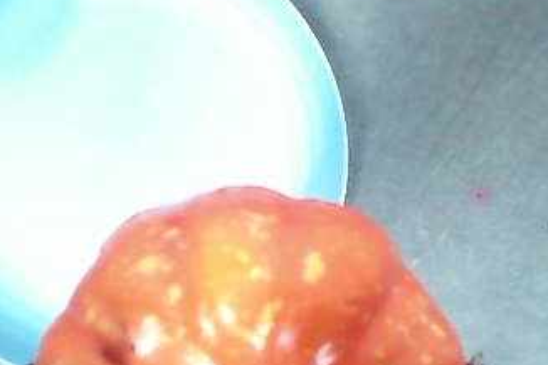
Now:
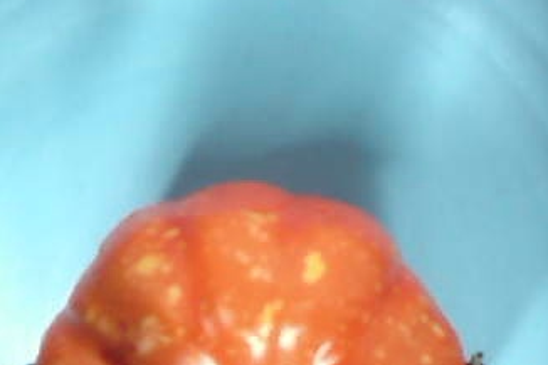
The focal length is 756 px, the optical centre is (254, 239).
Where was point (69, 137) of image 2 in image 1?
[45, 66]
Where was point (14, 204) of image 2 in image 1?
[17, 99]
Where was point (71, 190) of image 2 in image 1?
[46, 92]
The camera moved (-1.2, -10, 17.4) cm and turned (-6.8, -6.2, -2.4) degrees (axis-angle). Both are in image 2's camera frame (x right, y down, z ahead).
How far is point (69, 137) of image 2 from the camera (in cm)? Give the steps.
In image 1: (45, 66)
Lens distortion: small
Corrected for the turn = (45, 66) rotated by (6.8, 6.2, 2.4) degrees = (134, -33)
Parallax in y = -33 - 137 = -170 px
Pixels from centre = -33 - 239 = -272 px
Depth = (focal length · move down - pixels from centre · move ahead) / parallax = (756 · (-10) - (-272) · 17.4) / (-170) = (-7560 - (-4732.8)) / (-170) = -2827.2 / (-170) = 16.6 cm
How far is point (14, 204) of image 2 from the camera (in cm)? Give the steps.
In image 1: (17, 99)
Lens distortion: small
Corrected for the turn = (17, 99) rotated by (6.8, 6.2, 2.4) degrees = (107, 1)
Parallax in y = 1 - 204 = -203 px
Pixels from centre = 1 - 239 = -238 px
Depth = (focal length · move down - pixels from centre · move ahead) / parallax = (756 · (-10) - (-238) · 17.4) / (-203) = (-7560 - (-4141.2)) / (-203) = -3418.8 / (-203) = 16.8 cm
